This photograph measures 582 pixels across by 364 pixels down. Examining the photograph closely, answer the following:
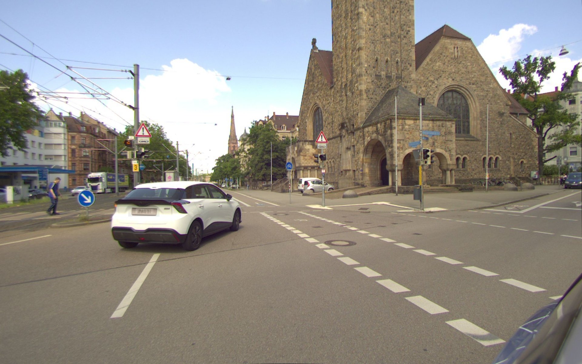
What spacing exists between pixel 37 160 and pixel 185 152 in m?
47.3

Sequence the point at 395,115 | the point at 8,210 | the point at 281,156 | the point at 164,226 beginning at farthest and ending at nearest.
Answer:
the point at 281,156 → the point at 395,115 → the point at 8,210 → the point at 164,226

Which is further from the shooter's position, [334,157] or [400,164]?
[334,157]

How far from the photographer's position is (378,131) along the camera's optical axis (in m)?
29.1

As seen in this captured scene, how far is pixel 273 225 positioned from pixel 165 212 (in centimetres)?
464

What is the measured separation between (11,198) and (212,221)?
24.7m

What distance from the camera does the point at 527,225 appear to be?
961 cm

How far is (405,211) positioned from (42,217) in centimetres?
1722

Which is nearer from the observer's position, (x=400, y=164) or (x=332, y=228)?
(x=332, y=228)

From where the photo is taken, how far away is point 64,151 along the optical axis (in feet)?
259

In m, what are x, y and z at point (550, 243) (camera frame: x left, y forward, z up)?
(-6.00, 6.85, -1.42)

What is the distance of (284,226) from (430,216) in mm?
6639

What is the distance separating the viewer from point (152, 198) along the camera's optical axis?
633 cm

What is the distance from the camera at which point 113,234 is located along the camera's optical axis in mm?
6168

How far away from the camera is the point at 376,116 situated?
29793 millimetres

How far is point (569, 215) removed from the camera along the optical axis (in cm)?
1175

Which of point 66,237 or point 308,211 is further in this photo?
point 308,211

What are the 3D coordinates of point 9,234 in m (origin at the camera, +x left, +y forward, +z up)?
(8.10, 8.79, -1.59)

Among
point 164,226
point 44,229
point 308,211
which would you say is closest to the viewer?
point 164,226

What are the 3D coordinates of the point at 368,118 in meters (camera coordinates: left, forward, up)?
(-8.56, 31.67, 6.07)

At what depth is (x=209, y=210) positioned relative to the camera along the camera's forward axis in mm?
7384

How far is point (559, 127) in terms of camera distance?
2636 inches

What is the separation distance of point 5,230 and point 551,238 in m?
15.7
